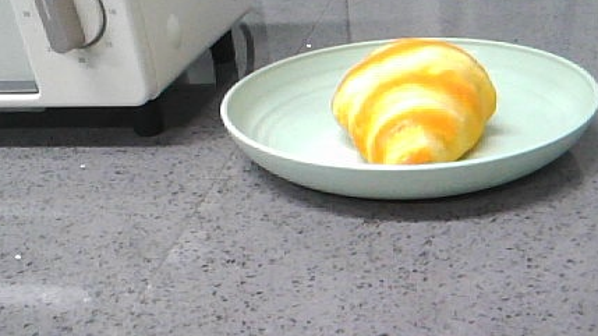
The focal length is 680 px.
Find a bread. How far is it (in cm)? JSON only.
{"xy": [414, 105], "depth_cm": 31.8}
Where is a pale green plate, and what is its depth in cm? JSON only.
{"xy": [275, 112], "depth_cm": 39.8}
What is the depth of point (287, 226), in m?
0.306
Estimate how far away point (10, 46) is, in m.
0.368
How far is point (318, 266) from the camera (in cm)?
27.6
